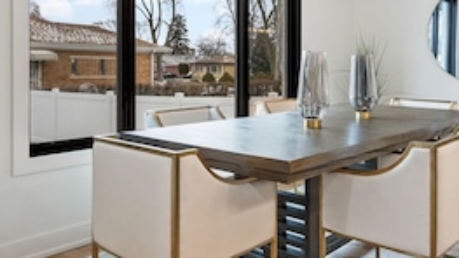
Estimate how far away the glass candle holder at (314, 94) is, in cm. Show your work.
Opposite edges: (316, 51), (310, 129)
Physical size ≈ 38.7 cm
Size in pixels = √((316 − 310)² + (129 − 51)²) = 78 px
Focal length ≈ 460 px
Distance from the camera = focal length × physical size ÷ size in pixels = 460 × 38.7 ÷ 78 = 228.2 cm
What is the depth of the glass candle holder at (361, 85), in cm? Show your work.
Opposite edges: (363, 52), (363, 118)
Physical size ≈ 36.9 cm
Size in pixels = 118 − 52 = 66 px
Distance from the camera = focal length × physical size ÷ size in pixels = 460 × 36.9 ÷ 66 = 257.2 cm
